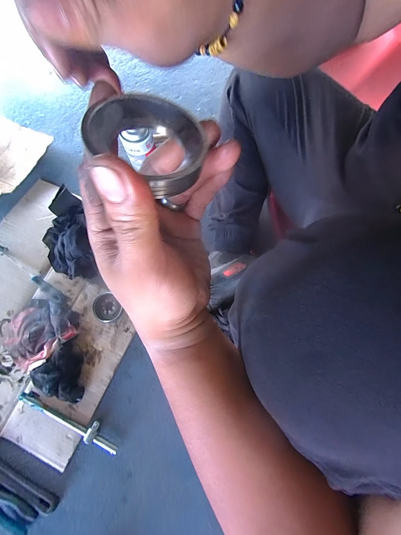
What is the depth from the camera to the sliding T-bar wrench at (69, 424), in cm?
50.8
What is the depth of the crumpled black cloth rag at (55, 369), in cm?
51.2
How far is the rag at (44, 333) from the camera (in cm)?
53.6
